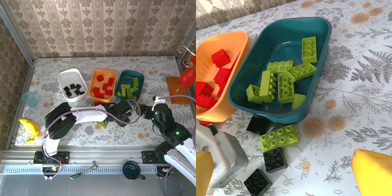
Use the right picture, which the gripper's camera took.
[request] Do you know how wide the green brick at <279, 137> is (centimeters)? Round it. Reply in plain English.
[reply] The physical width of the green brick at <279, 137> comes out to 3 cm.
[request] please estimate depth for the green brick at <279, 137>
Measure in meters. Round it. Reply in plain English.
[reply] Along the camera's viewing axis, the green brick at <279, 137> is 0.28 m out.
